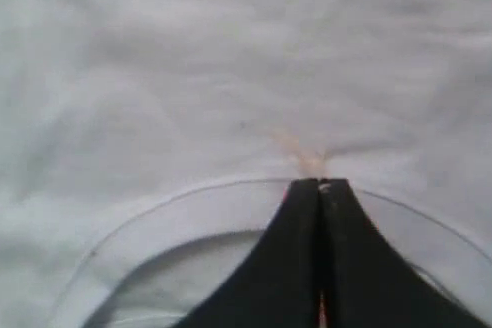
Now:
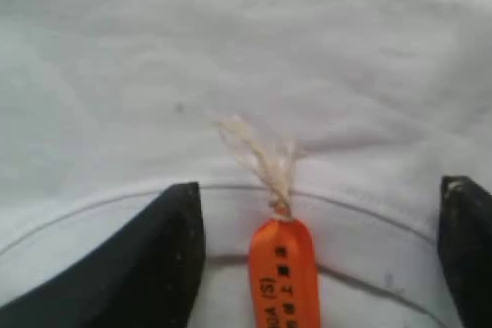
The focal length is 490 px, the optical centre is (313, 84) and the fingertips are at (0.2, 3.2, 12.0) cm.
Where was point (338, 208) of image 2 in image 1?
[359, 194]
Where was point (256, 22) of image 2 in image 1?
[298, 61]
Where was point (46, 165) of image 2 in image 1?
[145, 168]
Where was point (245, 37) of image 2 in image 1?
[290, 72]
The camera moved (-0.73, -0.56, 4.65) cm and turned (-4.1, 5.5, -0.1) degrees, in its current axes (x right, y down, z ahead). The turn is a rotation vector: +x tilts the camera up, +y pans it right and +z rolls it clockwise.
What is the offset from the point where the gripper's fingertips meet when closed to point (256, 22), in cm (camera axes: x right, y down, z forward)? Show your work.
Match in image 1: (298, 61)
Lens distortion: small
Without the rotation = (298, 61) rotated by (4.1, -5.5, 0.1) degrees = (250, 25)
Parallax in x = 250 − 256 = -6 px, too small to triangulate
Depth ≈ 13.6 cm
Right of the camera = (x − centre x) × depth / focal length = (256 − 313) × 13.6 / 490 = -1.6 cm
Down from the camera = (y − centre y) × depth / focal length = (22 − 84) × 13.6 / 490 = -1.7 cm
From the fingertips = (right, down, depth) − fingertips = (-1.6, -1.7, 13.6) − (0.2, 3.2, 12.0) = (-1.8, -4.9, 1.6) cm
Between the fingers? no
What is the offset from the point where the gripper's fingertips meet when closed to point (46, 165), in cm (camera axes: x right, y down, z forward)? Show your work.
Match in image 1: (145, 168)
Lens distortion: small
Without the rotation = (145, 168) rotated by (4.1, -5.5, 0.1) degrees = (92, 134)
Parallax in x = 92 − 46 = 46 px
Pixels from centre = 92 − 313 = -221 px
Depth = (focal length × move right − pixels from centre × move ahead) / parallax = (490 × (-0.73) − (-221) × 4.65) / 46 = (-357.7 − (-1027.65)) / 46 = 669.95 / 46 = 14.6 cm
Right of the camera ≈ -7.8 cm
Down from the camera ≈ 2.4 cm
From the fingertips = (right, down, depth) − fingertips = (-7.8, 2.4, 14.6) − (0.2, 3.2, 12.0) = (-8.0, -0.8, 2.6) cm
Between the fingers? no
